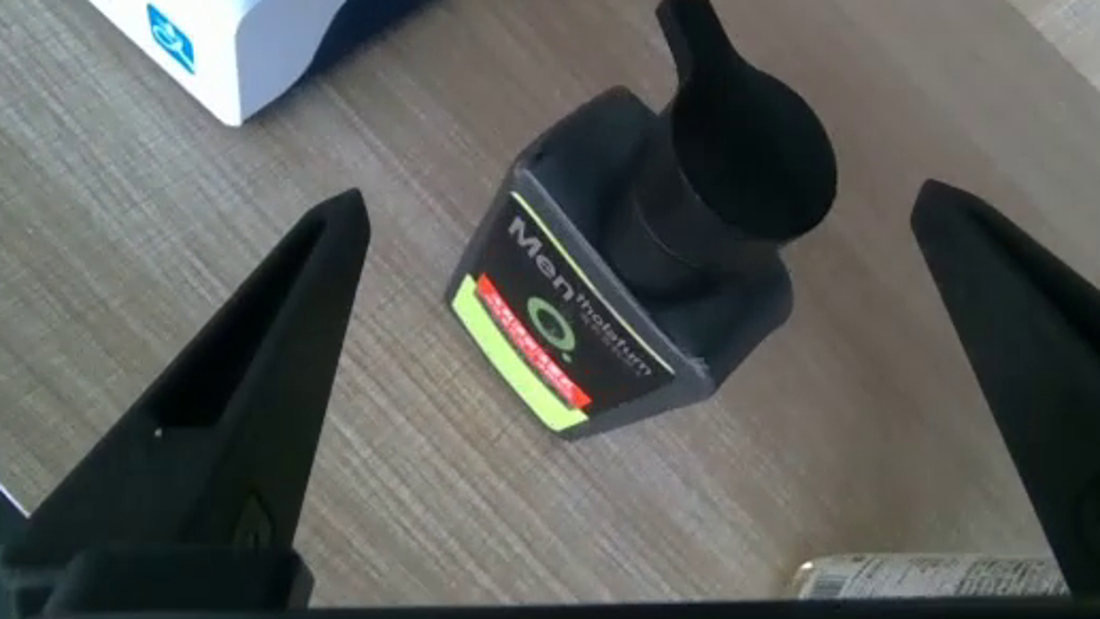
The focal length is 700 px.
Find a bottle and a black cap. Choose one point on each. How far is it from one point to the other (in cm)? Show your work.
Bottle: at (667, 322), depth ≈ 13.5 cm
Black cap: at (728, 194), depth ≈ 10.8 cm
Gap in the image plane ≈ 2.4 cm
Depth gap = 13.5 − 10.8 = 2.7 cm
Distance = √(gap in the image plane² + depth gap²) = √(2.4² + 2.7²) = 3.6 cm
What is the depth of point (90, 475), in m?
0.067
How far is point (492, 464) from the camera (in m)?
0.202
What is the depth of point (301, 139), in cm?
21.9
